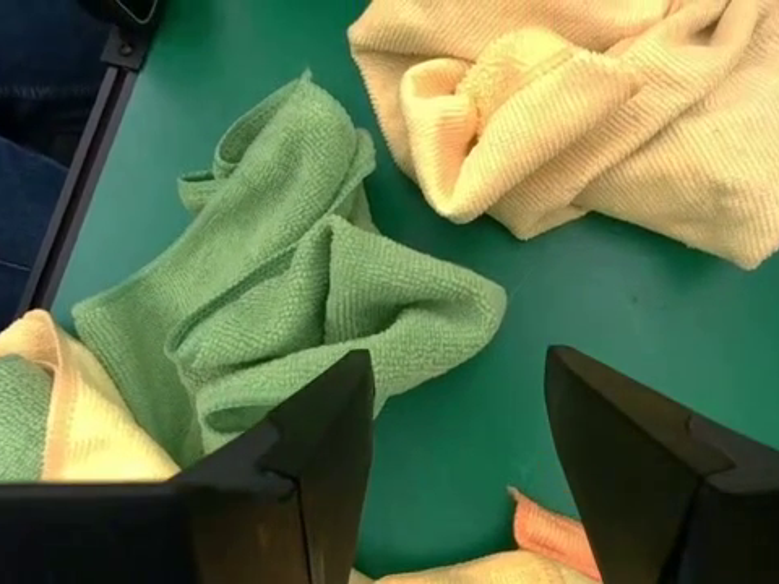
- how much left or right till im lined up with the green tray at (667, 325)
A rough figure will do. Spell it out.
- right ten centimetres
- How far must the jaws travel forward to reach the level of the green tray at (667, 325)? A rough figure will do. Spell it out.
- eleven centimetres
